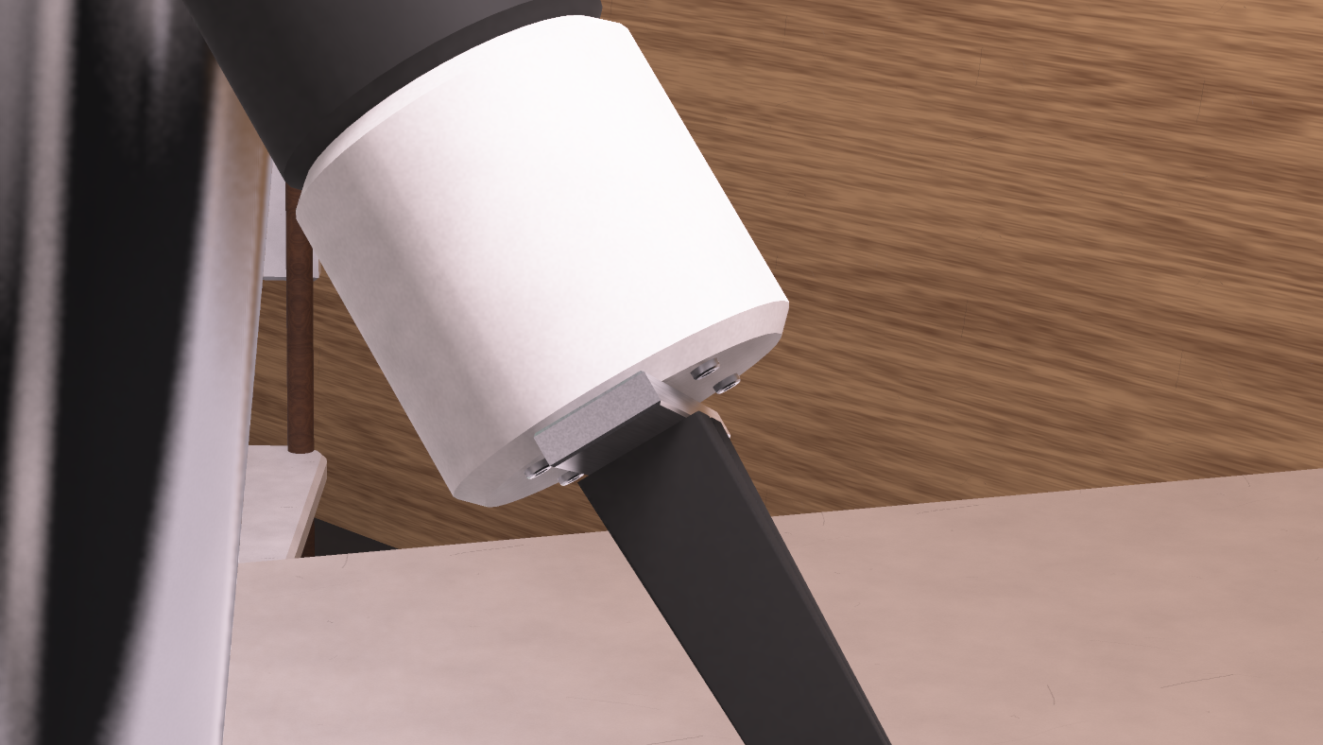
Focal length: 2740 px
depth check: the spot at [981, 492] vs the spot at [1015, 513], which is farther The spot at [981, 492].
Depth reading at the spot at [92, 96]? Roughly 57.5 cm.
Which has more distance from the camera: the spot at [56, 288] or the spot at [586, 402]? The spot at [56, 288].
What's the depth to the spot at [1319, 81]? Roughly 282.5 cm.
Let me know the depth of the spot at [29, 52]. Roughly 57.1 cm.
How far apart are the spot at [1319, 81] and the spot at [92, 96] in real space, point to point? Roughly 239.9 cm.
